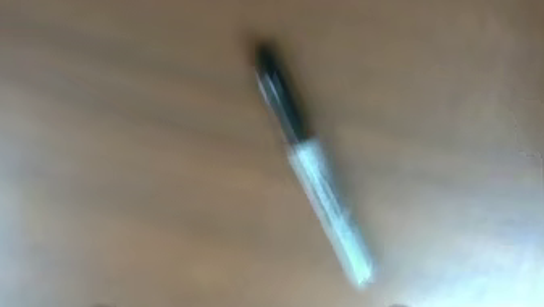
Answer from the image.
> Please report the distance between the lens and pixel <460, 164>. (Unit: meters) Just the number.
0.27
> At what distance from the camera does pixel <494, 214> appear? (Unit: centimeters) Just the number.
28
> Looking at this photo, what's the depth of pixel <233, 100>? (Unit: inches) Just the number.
10
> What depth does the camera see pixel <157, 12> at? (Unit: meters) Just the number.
0.25
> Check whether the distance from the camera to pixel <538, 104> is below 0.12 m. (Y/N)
N
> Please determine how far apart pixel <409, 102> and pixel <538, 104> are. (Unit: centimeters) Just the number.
6
